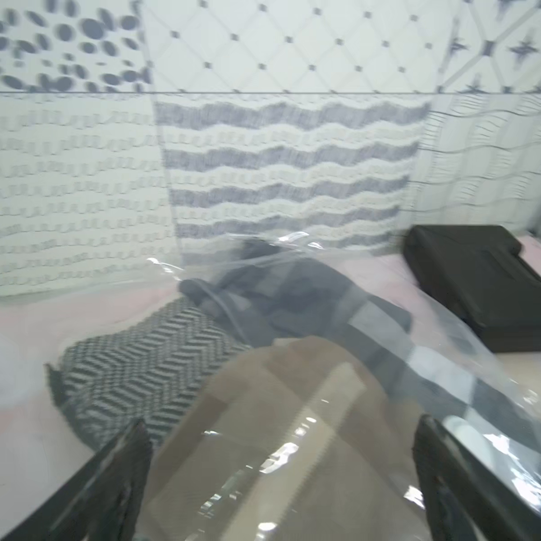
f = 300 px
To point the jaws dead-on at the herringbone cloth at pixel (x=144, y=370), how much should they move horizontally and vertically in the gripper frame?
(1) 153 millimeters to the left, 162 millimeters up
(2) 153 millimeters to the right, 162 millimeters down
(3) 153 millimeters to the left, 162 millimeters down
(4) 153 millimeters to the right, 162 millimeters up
3

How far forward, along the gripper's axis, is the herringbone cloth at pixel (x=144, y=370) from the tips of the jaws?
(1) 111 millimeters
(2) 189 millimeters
2

